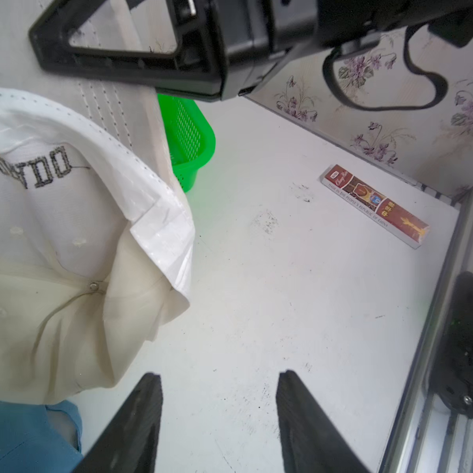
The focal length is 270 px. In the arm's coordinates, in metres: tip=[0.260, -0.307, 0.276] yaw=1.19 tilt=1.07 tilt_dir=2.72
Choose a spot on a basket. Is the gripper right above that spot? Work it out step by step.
Basket: pixel (189, 132)
Going straight down, the gripper lands at: (204, 413)
Offset right in the picture ~ -0.040 m
Offset up in the picture ~ 0.392 m
Picture right, in the arm's axes = (cos(yaw), sin(yaw)) = (cos(1.19), sin(1.19)) = (0.372, 0.928)
Picture up, in the arm's axes = (-sin(yaw), cos(yaw)) = (-0.928, 0.372)
Move = offset right * picture right + offset up * picture up = -0.040 * (0.372, 0.928) + 0.392 * (-0.928, 0.372) = (-0.379, 0.109) m
Goal = tip + move = (0.260, -0.307) + (-0.379, 0.109) = (-0.119, -0.198) m
Distance to move = sqrt((-0.379)**2 + 0.109**2) = 0.394 m
Lined up (within 0.02 m)? 0.394 >= 0.02, so no
